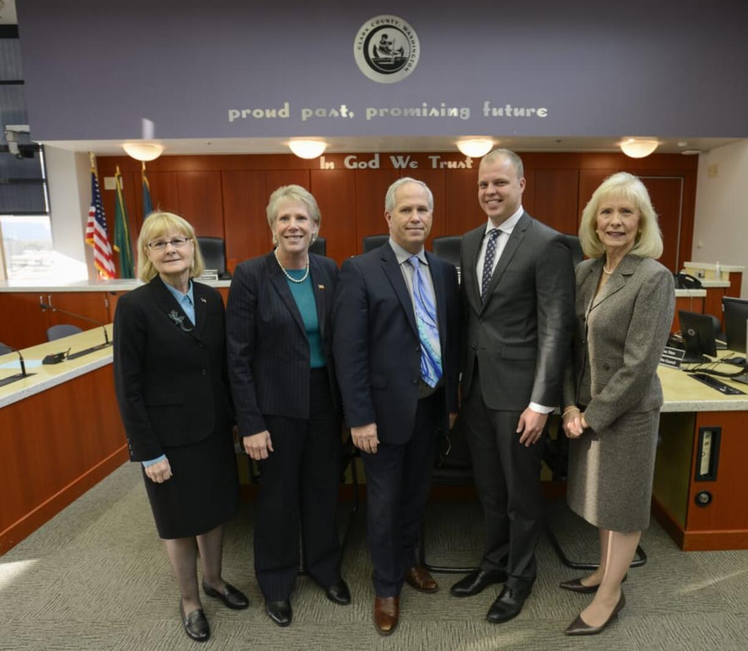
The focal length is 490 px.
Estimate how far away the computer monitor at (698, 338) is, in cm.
272.1
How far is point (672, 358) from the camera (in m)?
2.715
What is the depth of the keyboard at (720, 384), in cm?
232.4
